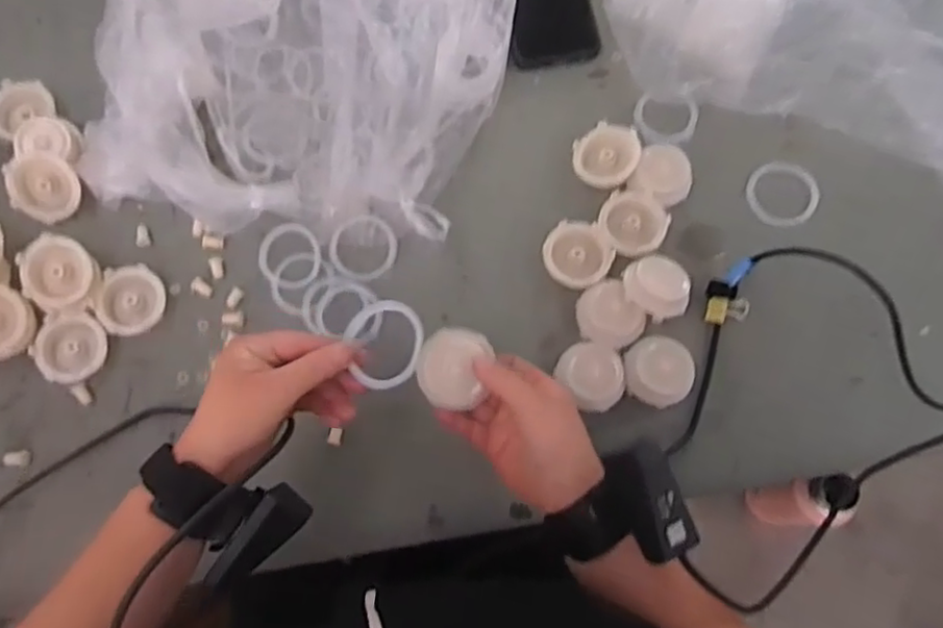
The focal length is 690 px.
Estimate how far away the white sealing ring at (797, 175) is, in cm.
58.6
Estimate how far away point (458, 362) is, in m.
0.46
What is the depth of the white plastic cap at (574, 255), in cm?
57.1
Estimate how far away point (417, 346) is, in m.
0.43
